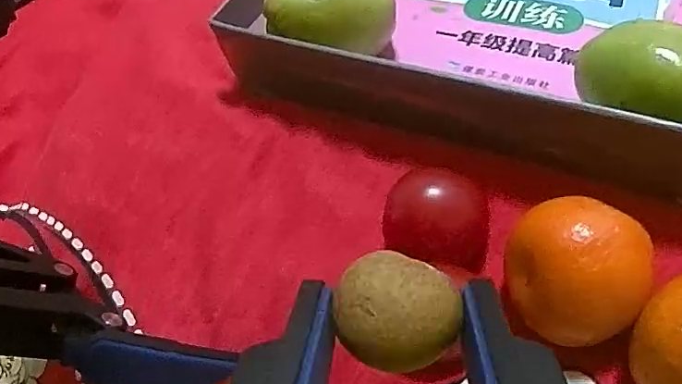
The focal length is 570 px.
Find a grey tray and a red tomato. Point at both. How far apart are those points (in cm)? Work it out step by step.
Grey tray: at (500, 119), depth: about 17.6 cm
Red tomato: at (437, 218), depth: about 16.2 cm
Gap in the image plane: about 3.6 cm
Depth gap = 17.6 - 16.2 = 1.4 cm
Straight-line distance = sqrt(gap in the image plane^2 + depth gap^2) = sqrt(3.6^2 + 1.4^2) = 3.9 cm
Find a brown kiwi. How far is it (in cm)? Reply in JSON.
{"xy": [398, 311], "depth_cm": 10.9}
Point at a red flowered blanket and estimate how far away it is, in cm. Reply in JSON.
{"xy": [186, 96], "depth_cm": 23.6}
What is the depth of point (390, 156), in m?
0.199
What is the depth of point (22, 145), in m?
0.251
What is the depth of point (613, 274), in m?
0.132
